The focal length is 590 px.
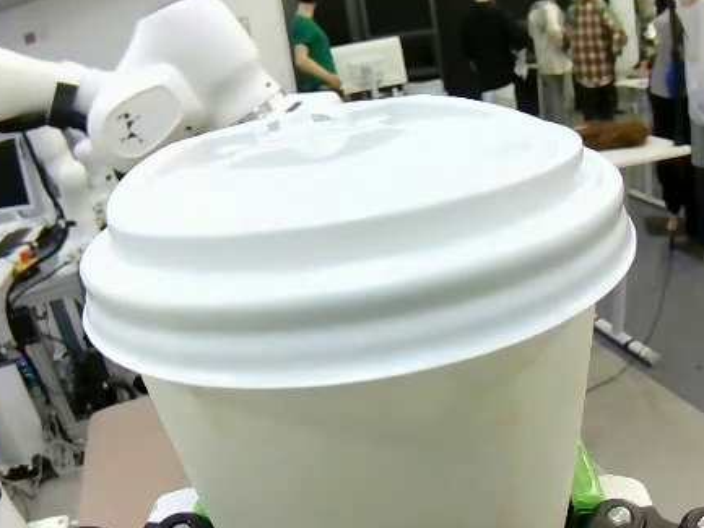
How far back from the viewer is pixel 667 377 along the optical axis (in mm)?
2066

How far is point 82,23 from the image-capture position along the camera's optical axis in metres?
5.325

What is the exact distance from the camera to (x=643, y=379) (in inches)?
82.53

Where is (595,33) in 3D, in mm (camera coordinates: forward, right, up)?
(4011, 1835, 1764)

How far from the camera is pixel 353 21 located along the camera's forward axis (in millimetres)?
6025

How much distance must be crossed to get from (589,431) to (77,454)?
6.396ft

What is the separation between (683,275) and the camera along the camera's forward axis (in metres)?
2.806

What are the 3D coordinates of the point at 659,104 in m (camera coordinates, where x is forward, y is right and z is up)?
(2.988, 1.741, 0.920)

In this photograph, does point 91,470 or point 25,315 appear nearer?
point 91,470

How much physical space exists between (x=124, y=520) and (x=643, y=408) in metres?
1.884

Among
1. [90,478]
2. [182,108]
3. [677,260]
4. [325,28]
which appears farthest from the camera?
[325,28]

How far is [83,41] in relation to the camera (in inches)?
211.86

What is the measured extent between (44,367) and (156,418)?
145.7 centimetres

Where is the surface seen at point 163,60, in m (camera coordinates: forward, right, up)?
(0.482, -0.165, 0.178)

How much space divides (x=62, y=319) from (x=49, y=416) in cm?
41.7

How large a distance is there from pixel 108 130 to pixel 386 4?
6228 mm

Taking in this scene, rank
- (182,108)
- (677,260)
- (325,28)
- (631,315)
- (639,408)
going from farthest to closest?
1. (325,28)
2. (677,260)
3. (631,315)
4. (639,408)
5. (182,108)

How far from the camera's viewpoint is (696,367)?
2.068m

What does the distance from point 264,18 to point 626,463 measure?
5594 millimetres

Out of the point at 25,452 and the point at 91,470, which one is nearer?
the point at 91,470

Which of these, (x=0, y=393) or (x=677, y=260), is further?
(x=677, y=260)

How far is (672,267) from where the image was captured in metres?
2.906

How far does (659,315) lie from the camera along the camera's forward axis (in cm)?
248.4
